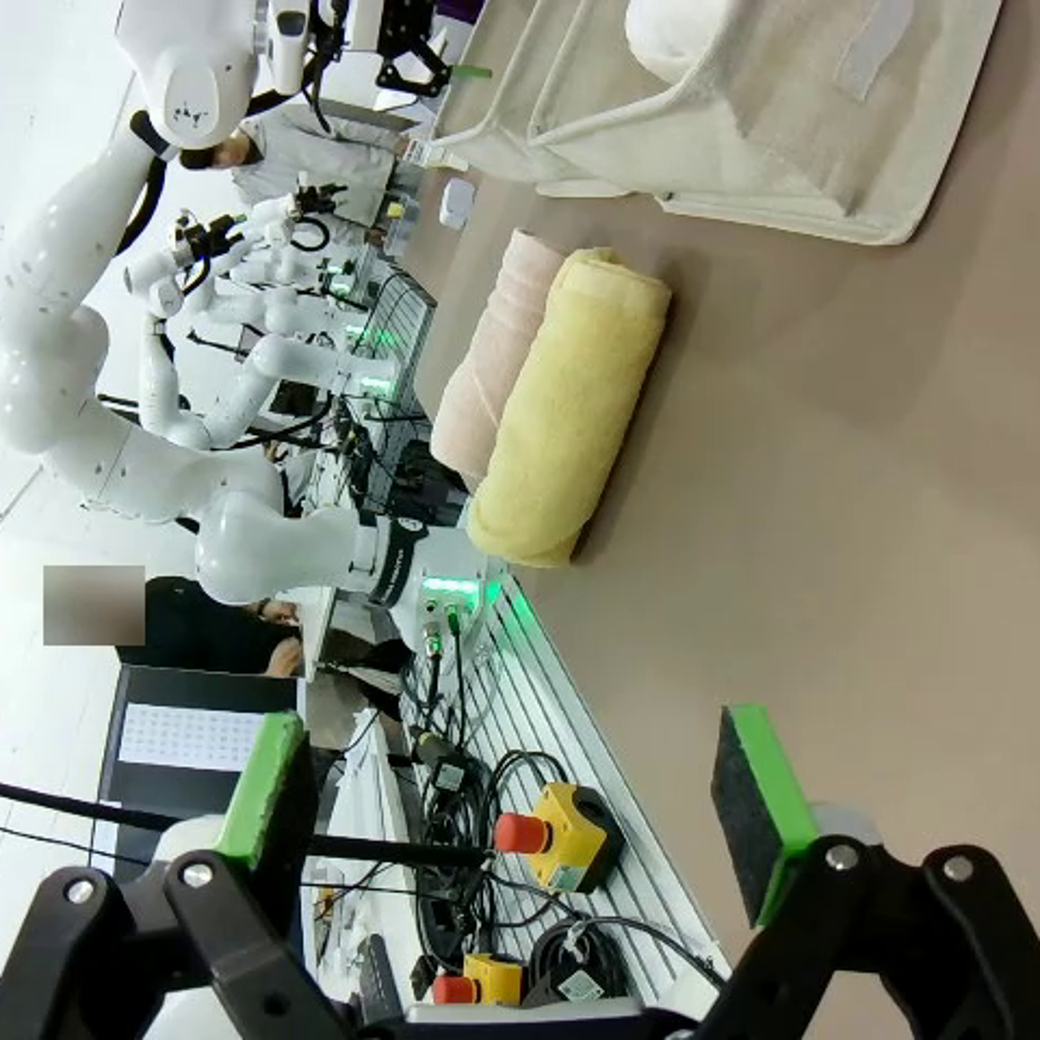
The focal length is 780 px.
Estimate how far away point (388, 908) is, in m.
1.085
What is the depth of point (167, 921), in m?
0.094
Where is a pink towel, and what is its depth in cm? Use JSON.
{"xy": [477, 388], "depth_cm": 65.9}
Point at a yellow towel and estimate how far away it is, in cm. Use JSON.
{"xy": [564, 421], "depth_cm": 50.0}
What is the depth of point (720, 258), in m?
0.465
